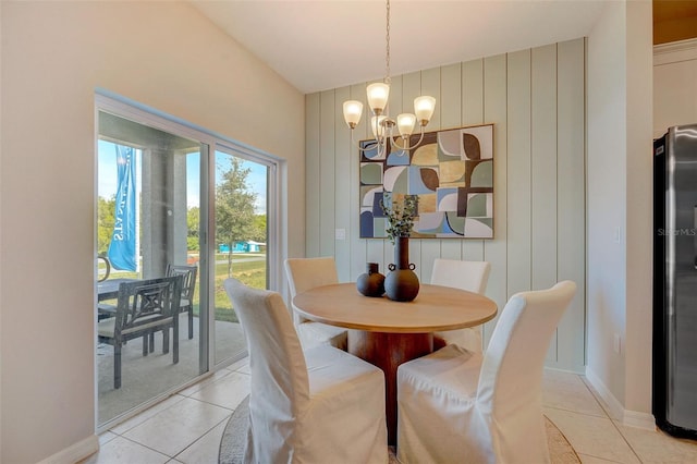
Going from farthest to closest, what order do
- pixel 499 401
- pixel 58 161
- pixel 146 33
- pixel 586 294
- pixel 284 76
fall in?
1. pixel 284 76
2. pixel 586 294
3. pixel 146 33
4. pixel 58 161
5. pixel 499 401

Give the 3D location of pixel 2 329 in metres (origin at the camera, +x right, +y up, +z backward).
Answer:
(-1.50, -0.42, -1.37)

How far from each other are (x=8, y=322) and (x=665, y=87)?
402 cm

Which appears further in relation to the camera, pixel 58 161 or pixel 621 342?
pixel 621 342

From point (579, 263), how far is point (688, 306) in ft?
2.90

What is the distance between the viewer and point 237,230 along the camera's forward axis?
2896 mm

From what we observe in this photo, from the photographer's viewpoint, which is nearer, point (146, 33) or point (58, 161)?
point (58, 161)

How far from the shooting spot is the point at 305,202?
12.1 feet

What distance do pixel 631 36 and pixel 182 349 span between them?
366 cm

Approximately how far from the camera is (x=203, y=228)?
2.53 m

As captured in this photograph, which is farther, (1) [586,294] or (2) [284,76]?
(2) [284,76]

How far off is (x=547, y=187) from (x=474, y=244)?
0.76 m

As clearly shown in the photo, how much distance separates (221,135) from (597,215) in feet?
9.72

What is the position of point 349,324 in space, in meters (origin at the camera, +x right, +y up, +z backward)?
(0.00, -0.40, -1.36)

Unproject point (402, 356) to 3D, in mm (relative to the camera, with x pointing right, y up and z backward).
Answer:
(293, -677, -1709)

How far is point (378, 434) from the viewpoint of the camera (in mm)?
1462

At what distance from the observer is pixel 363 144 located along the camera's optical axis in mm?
3367

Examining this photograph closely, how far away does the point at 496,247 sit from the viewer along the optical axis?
9.36 ft

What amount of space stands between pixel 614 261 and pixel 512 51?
6.39ft

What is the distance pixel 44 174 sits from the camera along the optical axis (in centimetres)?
149

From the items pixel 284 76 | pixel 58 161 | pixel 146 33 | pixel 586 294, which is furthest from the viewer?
pixel 284 76

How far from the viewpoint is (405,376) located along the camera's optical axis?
1507 mm

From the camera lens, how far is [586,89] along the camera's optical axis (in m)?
2.57
